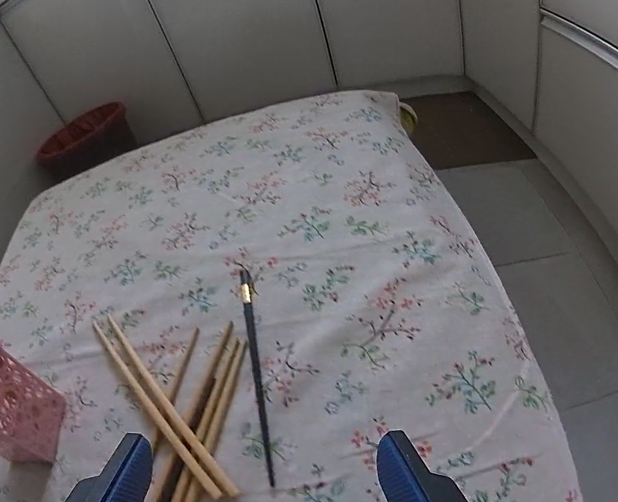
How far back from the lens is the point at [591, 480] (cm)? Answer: about 41.5 cm
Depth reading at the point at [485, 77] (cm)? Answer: about 98.9 cm
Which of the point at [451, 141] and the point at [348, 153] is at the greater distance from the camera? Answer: the point at [451, 141]
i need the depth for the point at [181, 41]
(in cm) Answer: about 94.5 cm
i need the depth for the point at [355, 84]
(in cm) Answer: about 111.9 cm
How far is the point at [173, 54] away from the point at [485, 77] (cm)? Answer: about 84.8 cm
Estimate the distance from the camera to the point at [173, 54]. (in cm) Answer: about 96.8 cm
